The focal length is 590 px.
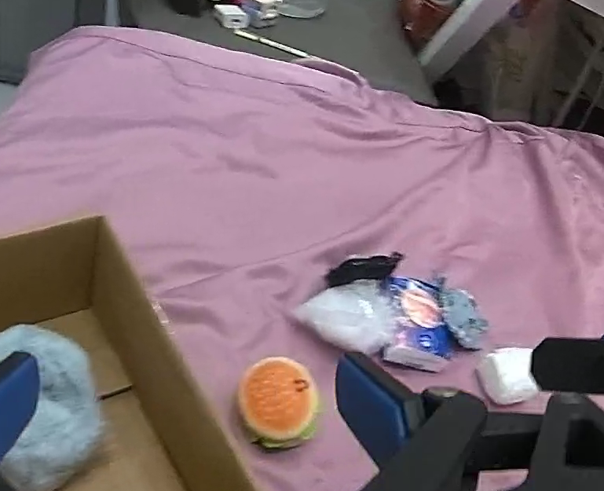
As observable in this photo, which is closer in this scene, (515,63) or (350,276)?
(350,276)

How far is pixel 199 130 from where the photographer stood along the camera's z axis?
1.843 feet

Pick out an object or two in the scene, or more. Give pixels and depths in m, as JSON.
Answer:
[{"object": "purple bedsheet", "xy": [275, 139], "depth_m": 0.584}]

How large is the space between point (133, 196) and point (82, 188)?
4.5 cm

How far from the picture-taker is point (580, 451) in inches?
3.47

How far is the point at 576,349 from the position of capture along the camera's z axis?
0.18m

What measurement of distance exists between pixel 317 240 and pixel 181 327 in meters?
0.15

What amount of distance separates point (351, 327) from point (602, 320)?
1.055 ft

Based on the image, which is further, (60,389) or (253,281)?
(253,281)

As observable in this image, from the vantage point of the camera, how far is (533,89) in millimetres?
1054

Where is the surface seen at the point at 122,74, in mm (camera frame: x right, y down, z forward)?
(-190, -186, 594)

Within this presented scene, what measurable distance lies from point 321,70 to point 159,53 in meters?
0.21

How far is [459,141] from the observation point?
691mm

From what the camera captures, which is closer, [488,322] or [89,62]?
[488,322]

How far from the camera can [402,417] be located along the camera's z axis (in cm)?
11.1

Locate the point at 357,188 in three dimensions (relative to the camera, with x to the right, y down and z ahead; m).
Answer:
(0.056, -0.056, 0.578)

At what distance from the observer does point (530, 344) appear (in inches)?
19.53

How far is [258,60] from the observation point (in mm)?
679
